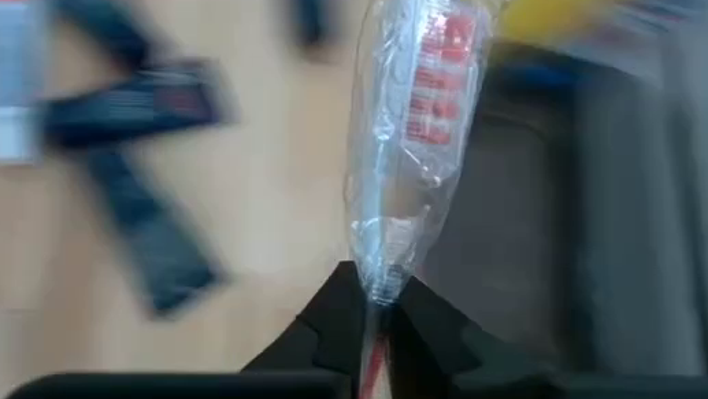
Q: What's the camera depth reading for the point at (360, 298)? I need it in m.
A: approximately 0.085 metres
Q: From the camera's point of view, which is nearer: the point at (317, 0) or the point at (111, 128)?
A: the point at (111, 128)
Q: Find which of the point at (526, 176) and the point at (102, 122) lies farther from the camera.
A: the point at (526, 176)
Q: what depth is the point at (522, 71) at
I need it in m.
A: approximately 0.340 metres
